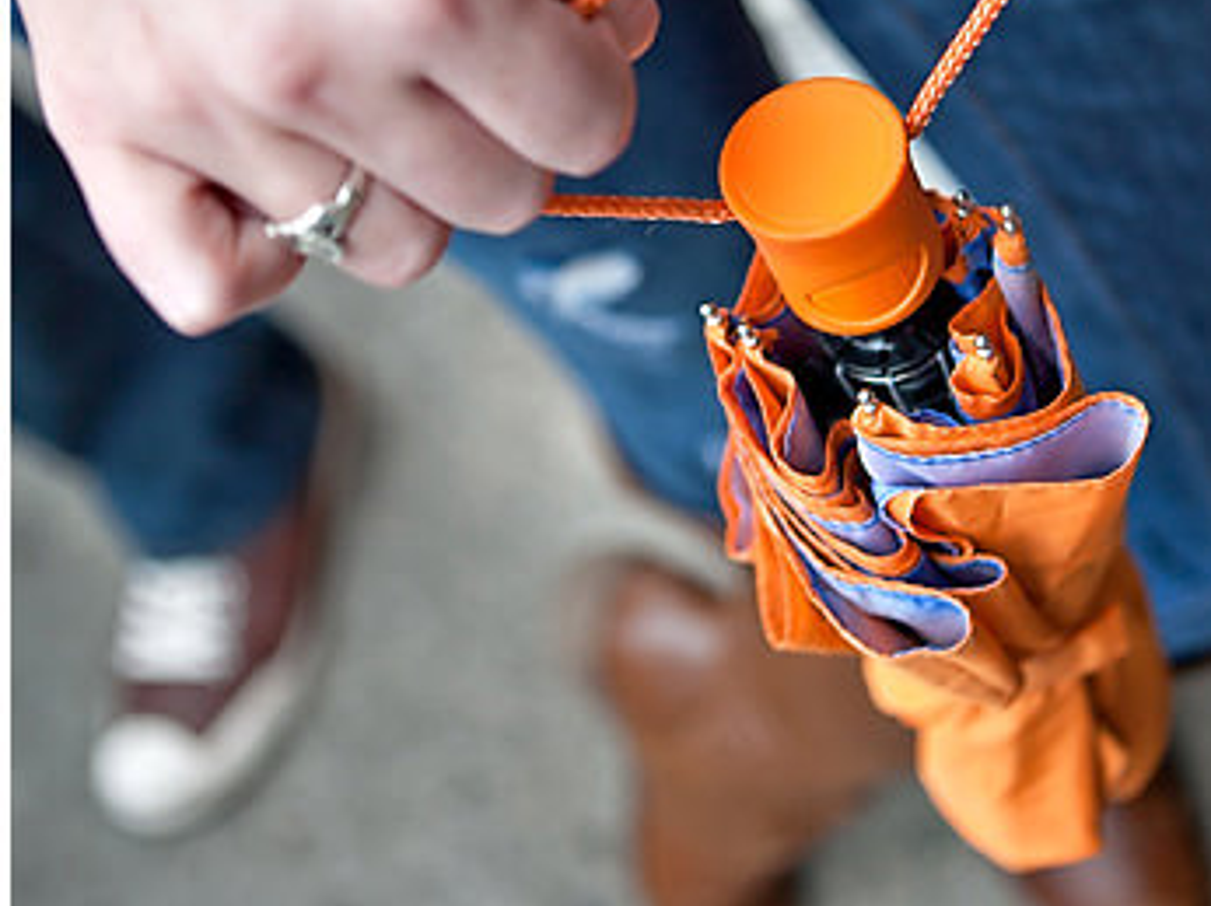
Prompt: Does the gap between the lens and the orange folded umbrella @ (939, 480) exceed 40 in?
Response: nope

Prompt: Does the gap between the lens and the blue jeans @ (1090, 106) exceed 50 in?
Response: nope

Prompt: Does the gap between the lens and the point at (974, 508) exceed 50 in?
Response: nope

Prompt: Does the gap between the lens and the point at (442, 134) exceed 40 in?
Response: nope

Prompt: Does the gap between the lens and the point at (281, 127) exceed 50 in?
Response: nope

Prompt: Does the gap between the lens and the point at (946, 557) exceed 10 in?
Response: yep

